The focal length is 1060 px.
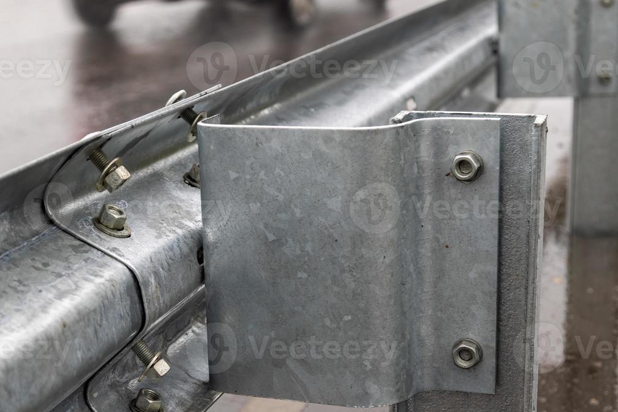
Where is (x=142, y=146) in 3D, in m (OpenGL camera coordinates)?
(-0.25, 0.09, -1.58)

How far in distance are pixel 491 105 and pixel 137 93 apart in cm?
592

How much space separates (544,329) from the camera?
371 centimetres

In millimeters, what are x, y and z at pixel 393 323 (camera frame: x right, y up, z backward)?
(121, -169, -1528)

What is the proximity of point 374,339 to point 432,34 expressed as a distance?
1898mm

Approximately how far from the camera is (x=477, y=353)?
1572mm

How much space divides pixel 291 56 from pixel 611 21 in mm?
7480

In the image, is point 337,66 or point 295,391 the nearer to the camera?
point 295,391

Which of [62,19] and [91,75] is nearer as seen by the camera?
[91,75]

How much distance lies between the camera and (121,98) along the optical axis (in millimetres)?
8949

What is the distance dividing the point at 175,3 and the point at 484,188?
12.8 metres

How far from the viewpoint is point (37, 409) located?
44.7 inches

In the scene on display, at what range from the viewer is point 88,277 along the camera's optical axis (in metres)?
1.28

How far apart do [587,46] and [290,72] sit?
2.27m

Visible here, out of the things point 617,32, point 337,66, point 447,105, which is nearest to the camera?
point 337,66

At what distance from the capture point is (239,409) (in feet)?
11.5

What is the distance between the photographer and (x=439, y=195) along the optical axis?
152 centimetres

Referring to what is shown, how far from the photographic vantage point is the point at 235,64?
1070cm

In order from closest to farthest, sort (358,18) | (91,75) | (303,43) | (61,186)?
(61,186)
(91,75)
(303,43)
(358,18)

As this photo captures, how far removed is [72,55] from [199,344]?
979cm

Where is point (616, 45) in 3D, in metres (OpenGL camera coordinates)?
(1.14, 0.60, -4.00)

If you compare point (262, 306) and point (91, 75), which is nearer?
point (262, 306)

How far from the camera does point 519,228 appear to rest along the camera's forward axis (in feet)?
5.02
